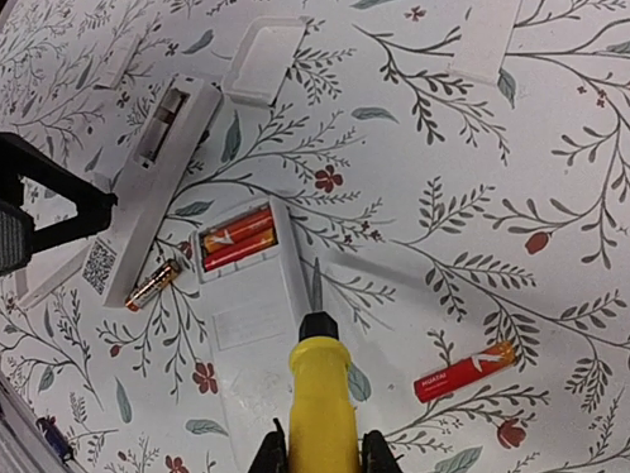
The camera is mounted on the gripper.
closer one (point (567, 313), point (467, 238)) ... point (567, 313)
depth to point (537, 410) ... 14.9 centimetres
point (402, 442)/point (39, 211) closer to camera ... point (402, 442)
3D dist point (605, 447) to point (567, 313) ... 6.0 centimetres
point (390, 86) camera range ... 20.4 centimetres
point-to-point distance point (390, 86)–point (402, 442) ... 16.6 centimetres
